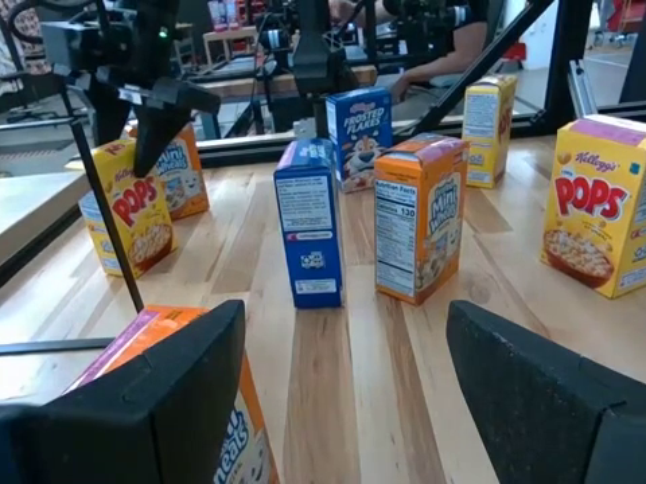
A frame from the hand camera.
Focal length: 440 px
The distance from the camera to the surface at [143, 73] is 397 mm.
The surface at [175, 344] is at a depth of 78 mm.
Depth-wise, the surface at [248, 147] exceeds the surface at [214, 410] by 703 mm.
The distance from the camera to the surface at [370, 387] comes out to 290 mm.
The surface at [241, 225] is at a depth of 534 mm.
Measured point to point, the surface at [84, 434] and the surface at [248, 147] are 774 mm apart.
From the lens, the surface at [84, 434] is about 43 mm away.
